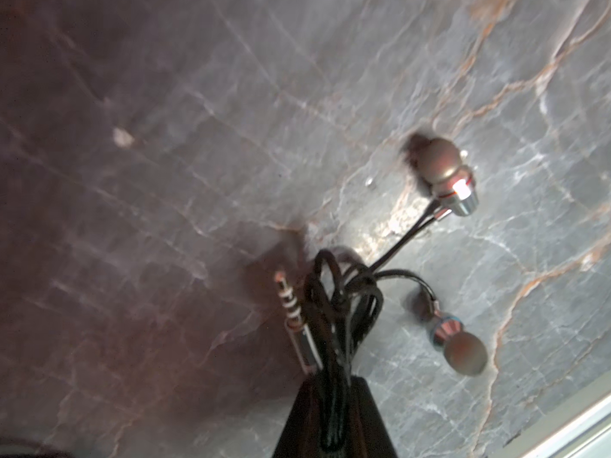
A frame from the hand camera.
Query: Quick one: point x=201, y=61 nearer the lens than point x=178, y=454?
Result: yes
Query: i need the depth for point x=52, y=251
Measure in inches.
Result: 3.3
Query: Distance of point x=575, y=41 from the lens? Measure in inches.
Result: 3.2
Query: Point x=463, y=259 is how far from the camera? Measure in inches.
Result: 3.8
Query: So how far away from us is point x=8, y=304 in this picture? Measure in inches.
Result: 3.5
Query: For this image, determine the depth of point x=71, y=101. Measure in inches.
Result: 3.0
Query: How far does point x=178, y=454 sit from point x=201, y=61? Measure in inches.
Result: 4.6
